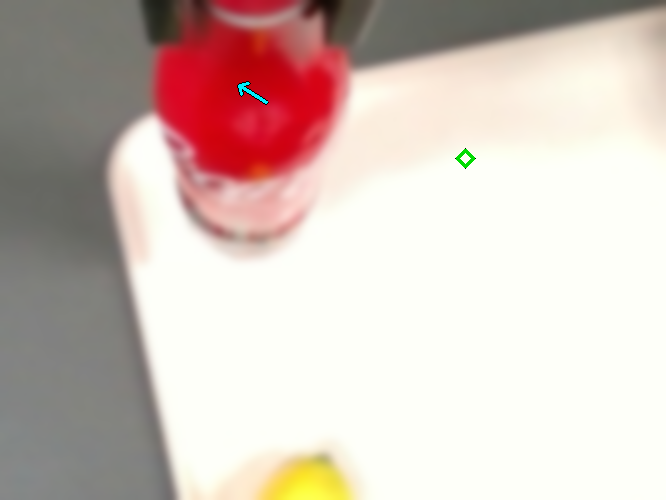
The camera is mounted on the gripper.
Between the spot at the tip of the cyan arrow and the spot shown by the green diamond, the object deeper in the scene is the spot shown by the green diamond.
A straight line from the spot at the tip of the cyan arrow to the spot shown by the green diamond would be 26.4 cm long.
